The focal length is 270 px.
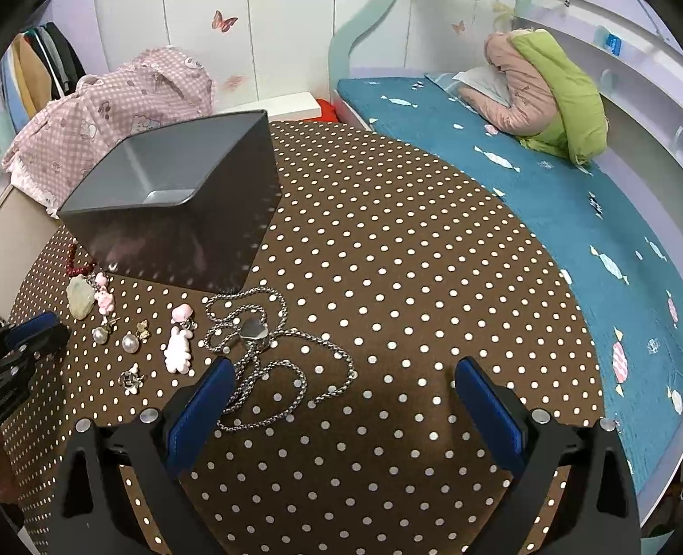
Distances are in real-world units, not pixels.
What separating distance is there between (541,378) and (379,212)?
14.7cm

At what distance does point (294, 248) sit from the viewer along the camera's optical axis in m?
0.17

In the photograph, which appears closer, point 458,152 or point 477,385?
point 477,385

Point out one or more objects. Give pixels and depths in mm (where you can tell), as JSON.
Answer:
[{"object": "box", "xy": [176, 206], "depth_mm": 93}, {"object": "teal cover", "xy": [545, 193], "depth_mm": 657}, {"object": "silver chain necklace", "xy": [253, 330]}, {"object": "pink charm", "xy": [178, 346], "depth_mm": 122}]

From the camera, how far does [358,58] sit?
106.6 centimetres

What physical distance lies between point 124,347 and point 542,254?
0.925 feet

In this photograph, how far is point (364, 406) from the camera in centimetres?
11.3

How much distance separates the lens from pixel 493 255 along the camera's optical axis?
16.1cm

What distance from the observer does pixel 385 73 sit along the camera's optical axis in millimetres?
1166

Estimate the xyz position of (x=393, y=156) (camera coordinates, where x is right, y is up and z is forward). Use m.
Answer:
(0.046, 0.107, 0.224)

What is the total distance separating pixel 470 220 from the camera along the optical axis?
0.586 ft

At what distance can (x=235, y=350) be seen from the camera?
0.13m

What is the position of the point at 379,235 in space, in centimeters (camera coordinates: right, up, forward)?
(2.4, 2.6, 17.0)

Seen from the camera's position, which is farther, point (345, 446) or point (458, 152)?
point (458, 152)

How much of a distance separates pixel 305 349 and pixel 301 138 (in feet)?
0.69

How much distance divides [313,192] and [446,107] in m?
1.15

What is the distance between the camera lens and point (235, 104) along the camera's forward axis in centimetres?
113.5

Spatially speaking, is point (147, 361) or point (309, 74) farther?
point (309, 74)
